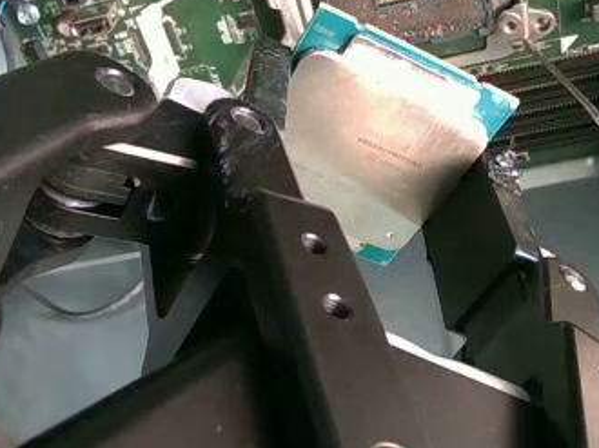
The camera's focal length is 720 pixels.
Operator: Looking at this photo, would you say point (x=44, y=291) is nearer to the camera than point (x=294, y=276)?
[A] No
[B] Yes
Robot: A
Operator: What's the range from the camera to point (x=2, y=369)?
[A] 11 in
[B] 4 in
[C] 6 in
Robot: A
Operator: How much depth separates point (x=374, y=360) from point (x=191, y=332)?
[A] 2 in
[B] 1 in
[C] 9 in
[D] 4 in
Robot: B
